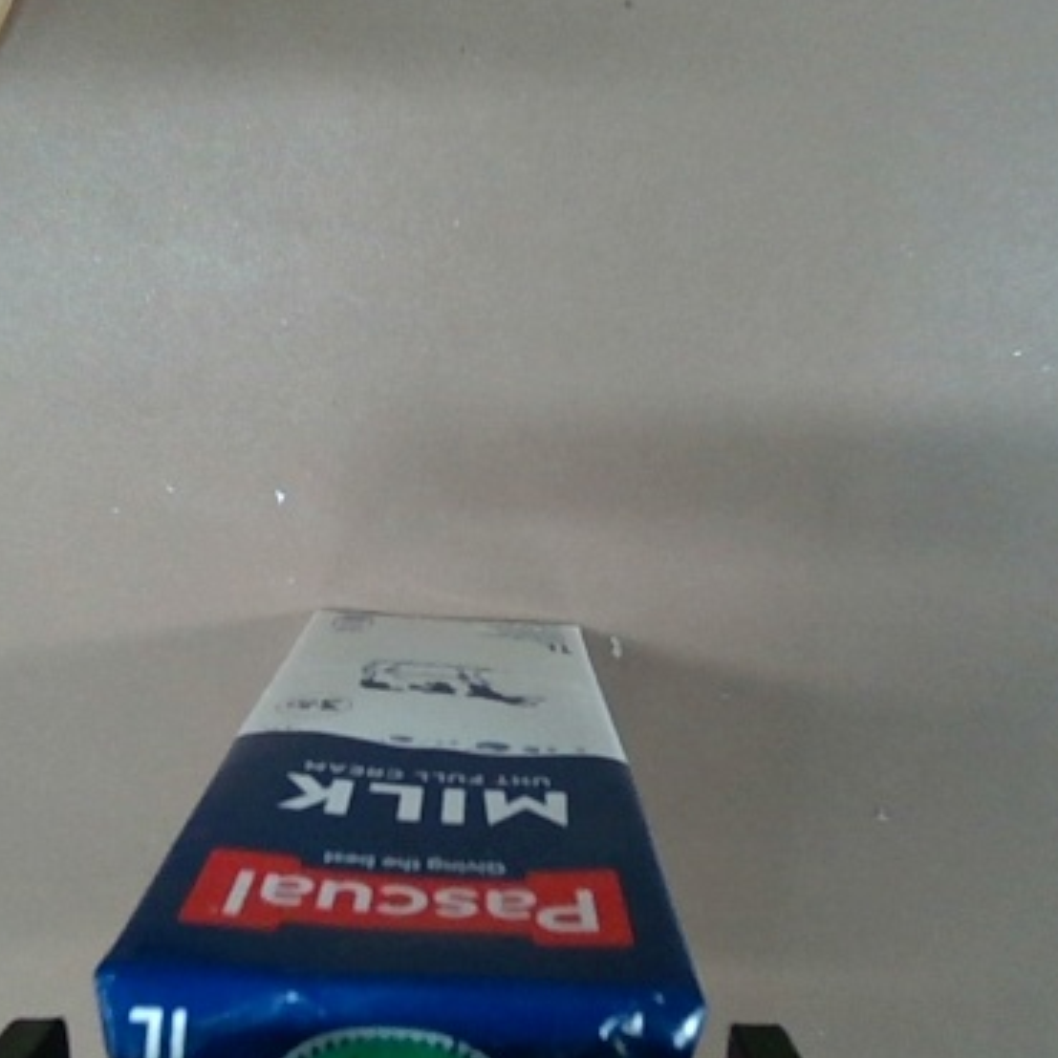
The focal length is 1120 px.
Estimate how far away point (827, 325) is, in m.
0.290
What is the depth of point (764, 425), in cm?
29.7
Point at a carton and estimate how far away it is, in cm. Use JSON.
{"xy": [417, 858], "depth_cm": 16.2}
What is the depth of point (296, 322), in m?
0.290
